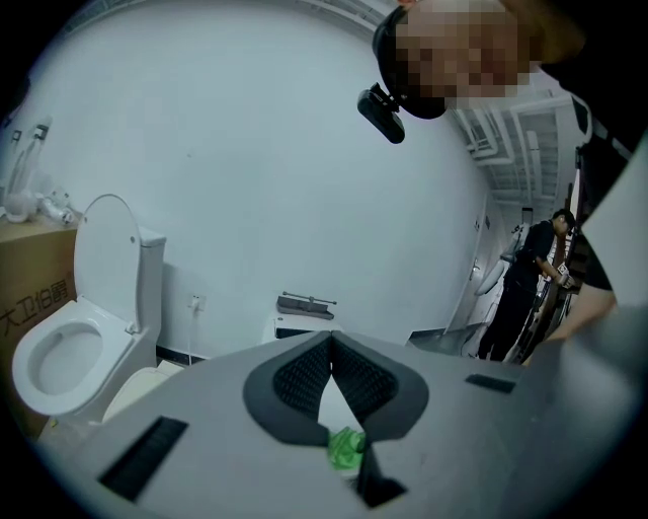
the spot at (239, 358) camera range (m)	0.064
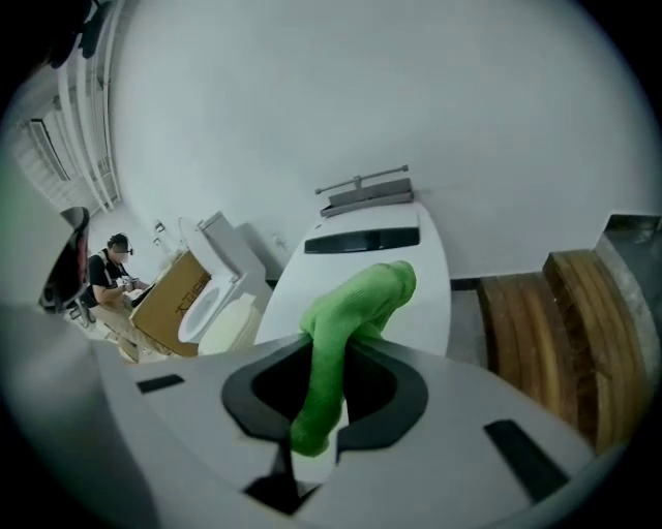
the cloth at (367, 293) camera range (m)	0.098
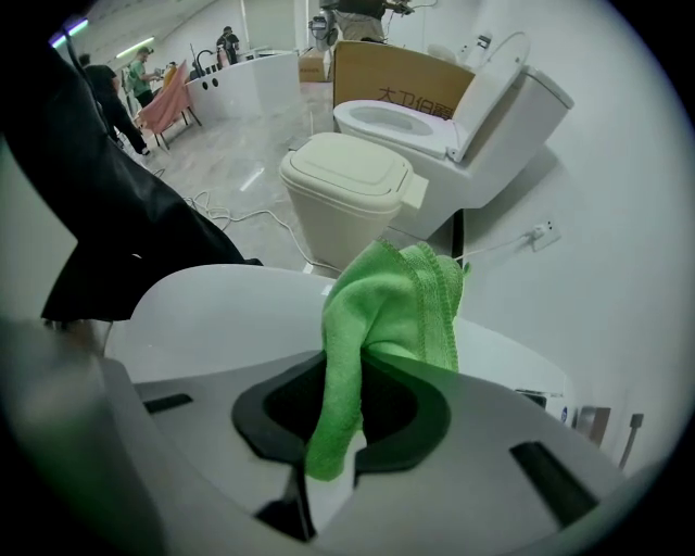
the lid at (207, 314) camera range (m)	0.134
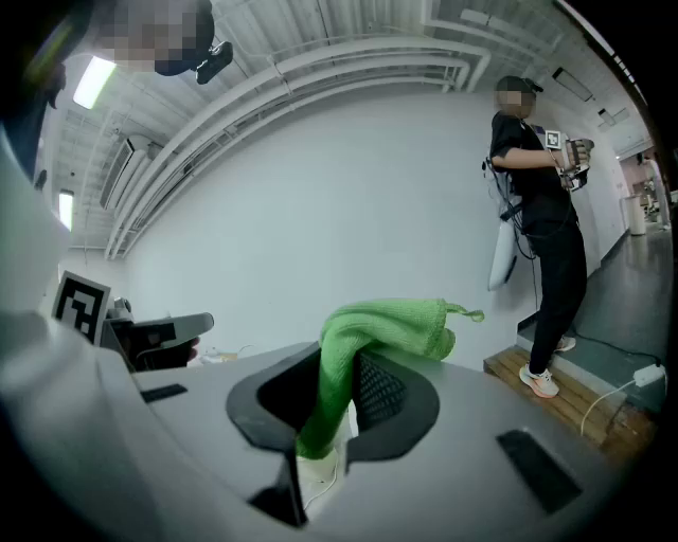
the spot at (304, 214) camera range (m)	1.106
